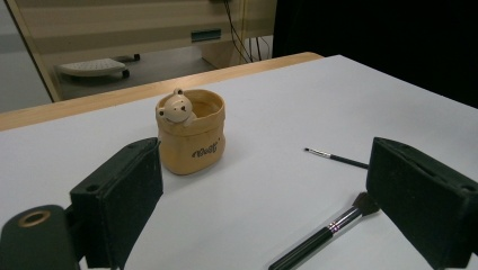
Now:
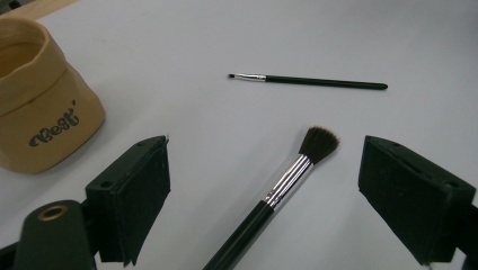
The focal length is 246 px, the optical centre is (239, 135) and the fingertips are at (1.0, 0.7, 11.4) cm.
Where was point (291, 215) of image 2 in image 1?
[344, 245]
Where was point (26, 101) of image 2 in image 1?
[205, 131]
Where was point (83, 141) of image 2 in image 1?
[209, 164]
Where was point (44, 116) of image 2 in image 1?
[207, 141]
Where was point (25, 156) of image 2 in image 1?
[185, 162]
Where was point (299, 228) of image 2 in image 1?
[349, 253]
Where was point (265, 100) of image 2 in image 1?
[329, 169]
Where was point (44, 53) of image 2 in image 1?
[221, 110]
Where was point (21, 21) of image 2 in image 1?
[208, 92]
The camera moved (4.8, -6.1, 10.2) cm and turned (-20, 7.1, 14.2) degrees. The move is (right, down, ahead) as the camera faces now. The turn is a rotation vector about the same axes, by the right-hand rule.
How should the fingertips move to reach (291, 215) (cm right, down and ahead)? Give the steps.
In image 1: (344, 245)
Lens distortion: small
With the camera's turn undone = (344, 245) rotated by (20, -7.1, -14.2) degrees = (315, 129)
Shift in y = 129 − 215 = -86 px
Pixels from centre = 129 − 135 = -6 px
Depth = (focal length × move down − pixels from centre × move ahead) ÷ shift = (246 × (-6.1) − (-6) × 10.2) ÷ (-86) = (-1500.6 − (-61.2)) ÷ (-86) = -1439.4 ÷ (-86) = 16.7 cm
Right of the camera = (x − centre x) × depth ÷ focal length = (291 − 239) × 16.7 ÷ 246 = 3.5 cm
Down from the camera = (y − centre y) × depth ÷ focal length = (215 − 135) × 16.7 ÷ 246 = 5.4 cm
From the fingertips = (right, down, depth) − fingertips = (3.5, 5.4, 16.7) − (1.0, 0.7, 11.4) = (2.5, 4.7, 5.3) cm
Would closing now pinch that exact spot? no
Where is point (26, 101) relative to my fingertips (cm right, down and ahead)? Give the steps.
In image 1: (205, 131)
Lens distortion: small
With the camera's turn undone = (205, 131) rotated by (20, -7.1, -14.2) degrees = (159, 54)
Shift in x = 159 − 26 = 133 px
Pixels from centre = 159 − 239 = -80 px
Depth = (focal length × move right − pixels from centre × move ahead) ÷ shift = (246 × 4.8 − (-80) × 10.2) ÷ 133 = (1180.8 − (-816)) ÷ 133 = 1996.8 ÷ 133 = 15.0 cm
Right of the camera ≈ -13.2 cm
Down from the camera ≈ -2.1 cm
From the fingertips = (right, down, depth) − fingertips = (-13.2, -2.1, 15.0) − (1.0, 0.7, 11.4) = (-14.2, -2.8, 3.6) cm
Would closing now pinch that exact spot? no
